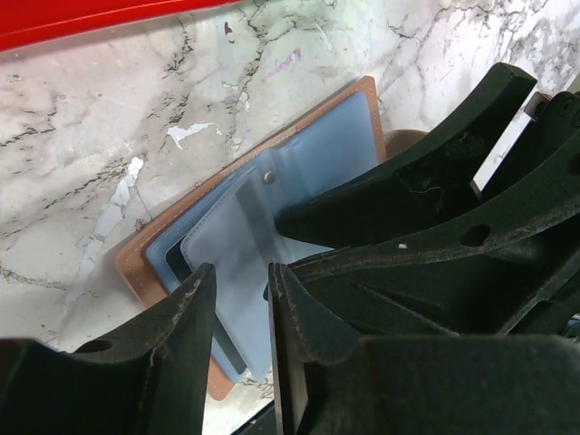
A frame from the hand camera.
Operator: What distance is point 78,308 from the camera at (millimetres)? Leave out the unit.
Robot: 142
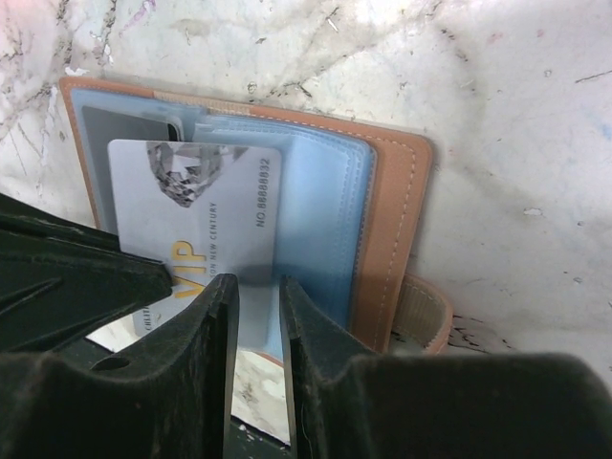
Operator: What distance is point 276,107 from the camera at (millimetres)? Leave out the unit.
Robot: 132
